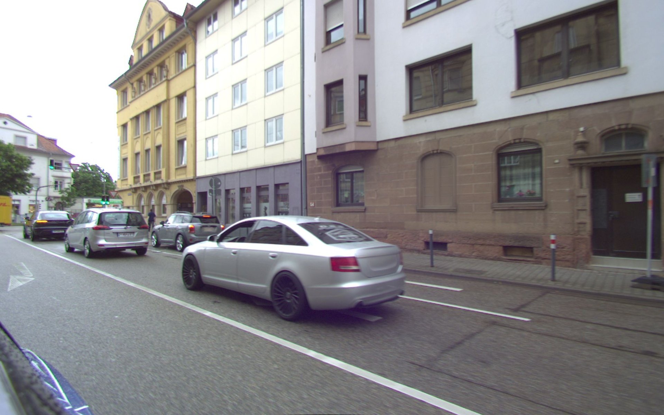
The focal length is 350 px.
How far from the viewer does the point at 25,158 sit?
54154 millimetres

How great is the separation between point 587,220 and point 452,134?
14.4ft

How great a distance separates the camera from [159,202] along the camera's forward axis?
91.0 feet

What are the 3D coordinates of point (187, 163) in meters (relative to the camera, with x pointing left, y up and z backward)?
(9.71, 2.89, -23.99)

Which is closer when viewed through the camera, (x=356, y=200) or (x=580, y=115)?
(x=580, y=115)

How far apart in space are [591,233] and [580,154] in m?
1.99

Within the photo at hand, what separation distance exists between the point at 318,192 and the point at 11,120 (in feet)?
223

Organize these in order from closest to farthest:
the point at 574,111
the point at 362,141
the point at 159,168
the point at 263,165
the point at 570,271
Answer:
the point at 570,271, the point at 574,111, the point at 362,141, the point at 263,165, the point at 159,168

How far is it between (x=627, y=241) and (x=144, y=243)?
14001mm

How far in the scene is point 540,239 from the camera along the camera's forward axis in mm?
9473

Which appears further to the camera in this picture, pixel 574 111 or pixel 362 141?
pixel 362 141

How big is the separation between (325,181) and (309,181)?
103cm

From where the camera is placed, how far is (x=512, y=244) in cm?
993

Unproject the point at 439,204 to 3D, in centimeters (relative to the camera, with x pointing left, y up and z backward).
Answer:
(-377, 4, -1151)

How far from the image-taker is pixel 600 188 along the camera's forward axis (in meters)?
8.96

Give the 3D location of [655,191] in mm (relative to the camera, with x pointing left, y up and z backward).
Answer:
(-6435, 275, -6756)

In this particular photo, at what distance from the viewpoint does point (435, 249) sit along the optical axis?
11700 mm

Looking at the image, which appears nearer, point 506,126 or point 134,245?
point 506,126

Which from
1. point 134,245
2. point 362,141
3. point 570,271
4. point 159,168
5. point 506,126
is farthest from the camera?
point 159,168

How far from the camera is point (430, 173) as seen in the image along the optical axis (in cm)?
1243

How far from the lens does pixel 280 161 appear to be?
17030 millimetres

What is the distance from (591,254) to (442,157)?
4932 mm

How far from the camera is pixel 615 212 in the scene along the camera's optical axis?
8.70 m
